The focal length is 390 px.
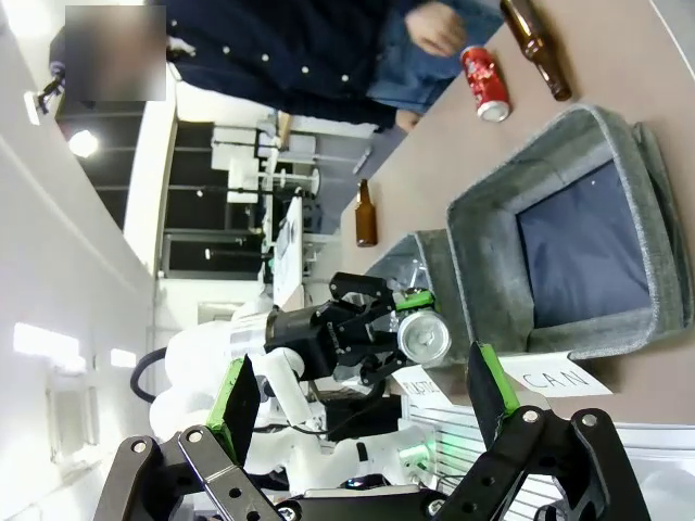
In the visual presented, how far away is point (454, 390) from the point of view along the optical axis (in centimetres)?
64.8

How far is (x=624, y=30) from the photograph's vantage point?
31.2 centimetres

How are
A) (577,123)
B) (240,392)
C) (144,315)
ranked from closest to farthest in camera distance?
(240,392), (577,123), (144,315)

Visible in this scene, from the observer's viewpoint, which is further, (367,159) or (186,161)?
(186,161)

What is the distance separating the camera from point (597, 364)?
38.2 cm

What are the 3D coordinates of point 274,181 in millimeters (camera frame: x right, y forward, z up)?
(-955, 4976, 1120)

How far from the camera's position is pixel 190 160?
5.209m

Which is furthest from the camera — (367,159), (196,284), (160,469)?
(196,284)

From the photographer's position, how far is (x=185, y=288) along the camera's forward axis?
4986mm

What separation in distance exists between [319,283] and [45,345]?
206.3 centimetres

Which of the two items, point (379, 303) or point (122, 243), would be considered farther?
point (122, 243)

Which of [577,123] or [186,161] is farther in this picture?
[186,161]

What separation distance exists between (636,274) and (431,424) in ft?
2.605

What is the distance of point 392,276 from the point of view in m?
0.862

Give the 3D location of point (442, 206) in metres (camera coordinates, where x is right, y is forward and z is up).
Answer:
(0.183, 0.739, 0.118)

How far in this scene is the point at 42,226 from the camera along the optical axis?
2.082m

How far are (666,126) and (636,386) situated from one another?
27.6 cm

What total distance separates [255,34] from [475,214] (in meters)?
0.596

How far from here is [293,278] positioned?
2353 mm

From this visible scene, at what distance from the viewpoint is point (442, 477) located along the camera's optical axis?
36.14 inches

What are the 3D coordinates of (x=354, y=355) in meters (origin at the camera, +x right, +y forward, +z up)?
(0.008, 0.434, -0.098)

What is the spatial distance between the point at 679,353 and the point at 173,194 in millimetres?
5667

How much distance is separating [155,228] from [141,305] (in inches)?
40.67
